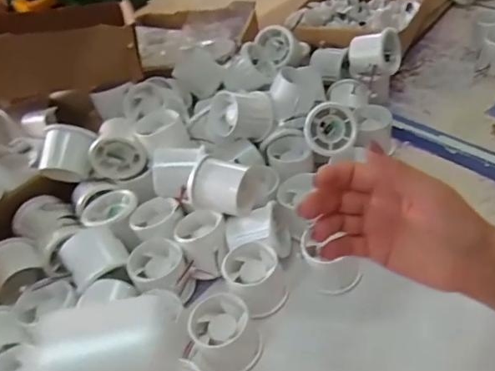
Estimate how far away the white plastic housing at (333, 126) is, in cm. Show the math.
Edge pixels: (328, 101), (328, 159)
Real size ~ 6.5 cm
Size in pixels = 159 - 101 = 58 px
Focal length ~ 470 px
Depth = focal length * real size / size in pixels = 470 * 6.5 / 58 = 52.7 cm
